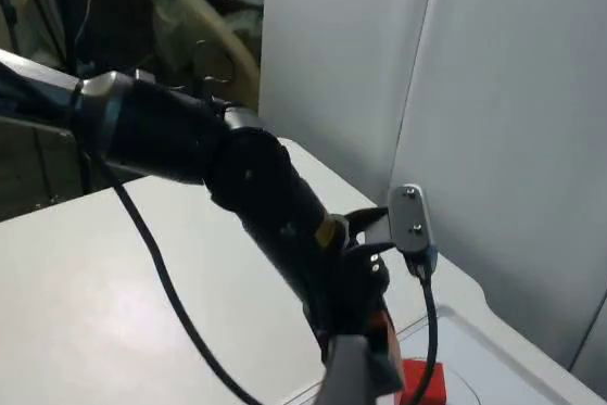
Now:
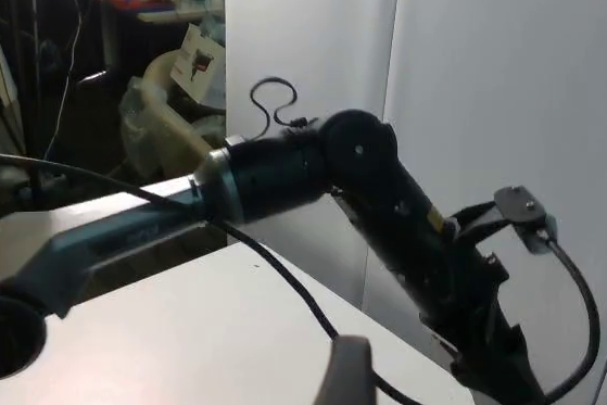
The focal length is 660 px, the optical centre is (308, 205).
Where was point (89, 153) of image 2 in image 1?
[119, 41]
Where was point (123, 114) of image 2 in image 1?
[155, 3]
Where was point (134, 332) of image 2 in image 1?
[169, 214]
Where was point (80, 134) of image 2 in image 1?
[110, 20]
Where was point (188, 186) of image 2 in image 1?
moved
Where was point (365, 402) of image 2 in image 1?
on the gripper
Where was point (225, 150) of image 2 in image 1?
moved
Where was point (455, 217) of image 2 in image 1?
moved
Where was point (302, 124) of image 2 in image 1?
moved
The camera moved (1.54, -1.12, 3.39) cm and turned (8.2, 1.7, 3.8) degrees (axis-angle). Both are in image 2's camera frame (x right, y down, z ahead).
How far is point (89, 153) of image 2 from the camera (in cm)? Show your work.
Match in image 1: (119, 41)
Lens distortion: small
With the camera's turn undone = (119, 41) rotated by (-8.2, -1.7, -3.8) degrees = (95, 151)
Disparity in x = 95 − 89 = 6 px, too small to triangulate
Depth ≈ 314.6 cm
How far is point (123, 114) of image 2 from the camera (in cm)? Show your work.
Match in image 1: (155, 3)
Lens distortion: small
With the camera's turn undone = (155, 3) rotated by (-8.2, -1.7, -3.8) degrees = (130, 112)
Disparity in x = 130 − 123 = 7 px, too small to triangulate
Depth ≈ 222.6 cm
